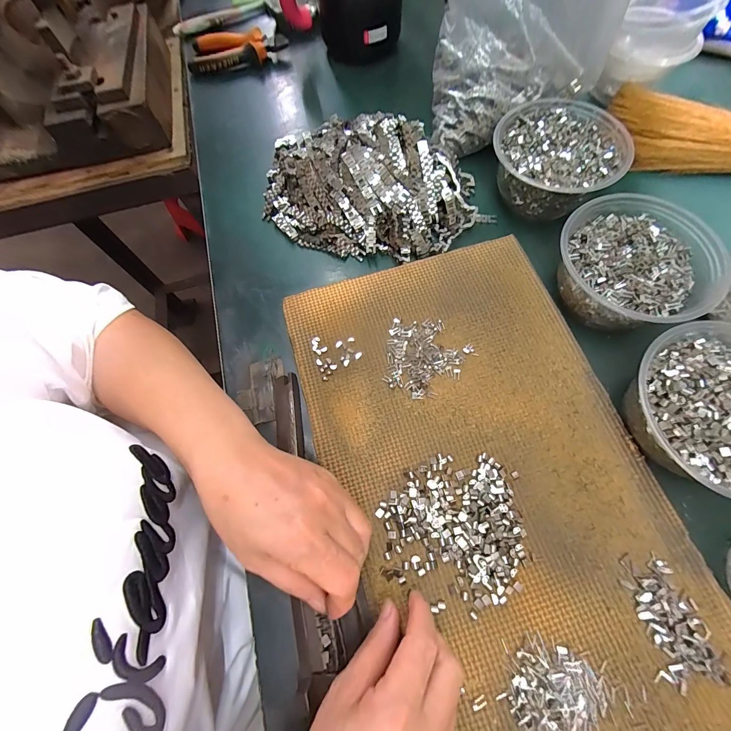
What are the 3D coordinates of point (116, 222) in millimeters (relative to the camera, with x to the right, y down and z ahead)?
(-927, -532, 1265)

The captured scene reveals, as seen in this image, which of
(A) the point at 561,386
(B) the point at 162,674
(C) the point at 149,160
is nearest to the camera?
(B) the point at 162,674

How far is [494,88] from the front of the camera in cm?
37.3

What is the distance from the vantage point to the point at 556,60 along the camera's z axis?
35.6 centimetres

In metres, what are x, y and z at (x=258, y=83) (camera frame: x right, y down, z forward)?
(-0.156, -0.413, 0.497)

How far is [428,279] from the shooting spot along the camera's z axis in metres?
0.360

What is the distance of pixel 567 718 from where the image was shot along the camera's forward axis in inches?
8.97

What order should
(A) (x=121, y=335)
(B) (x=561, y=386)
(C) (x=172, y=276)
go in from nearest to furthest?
(A) (x=121, y=335)
(B) (x=561, y=386)
(C) (x=172, y=276)

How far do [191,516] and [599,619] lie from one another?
0.308 meters

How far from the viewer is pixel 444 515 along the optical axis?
27.3 centimetres

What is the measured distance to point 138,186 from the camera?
479mm

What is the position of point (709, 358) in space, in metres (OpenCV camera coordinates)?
(0.273, -0.005, 0.270)

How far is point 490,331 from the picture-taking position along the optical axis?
0.336 metres

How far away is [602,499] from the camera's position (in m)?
0.282

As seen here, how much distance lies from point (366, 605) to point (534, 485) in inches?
6.49

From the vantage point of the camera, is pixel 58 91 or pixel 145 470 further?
pixel 58 91

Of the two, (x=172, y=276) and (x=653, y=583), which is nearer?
(x=653, y=583)

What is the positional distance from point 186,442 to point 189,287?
106.5 centimetres

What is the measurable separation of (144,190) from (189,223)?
883 millimetres

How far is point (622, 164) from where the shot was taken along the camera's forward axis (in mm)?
337

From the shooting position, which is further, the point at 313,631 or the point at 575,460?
the point at 575,460

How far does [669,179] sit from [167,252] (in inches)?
58.93

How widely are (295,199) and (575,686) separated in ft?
1.634
